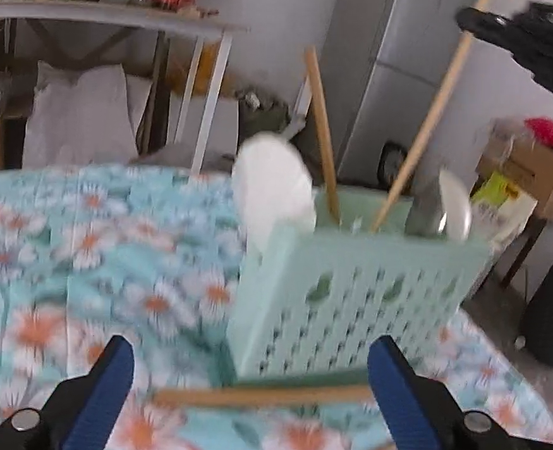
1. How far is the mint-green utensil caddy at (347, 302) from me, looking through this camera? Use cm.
24.3 centimeters
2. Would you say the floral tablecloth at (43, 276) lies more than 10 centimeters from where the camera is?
Yep
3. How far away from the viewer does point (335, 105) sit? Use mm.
2234 millimeters
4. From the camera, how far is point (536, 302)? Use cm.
132.7 centimeters
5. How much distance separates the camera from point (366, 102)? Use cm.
203.2 centimeters
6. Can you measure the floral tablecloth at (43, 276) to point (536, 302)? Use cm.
167.0 centimeters
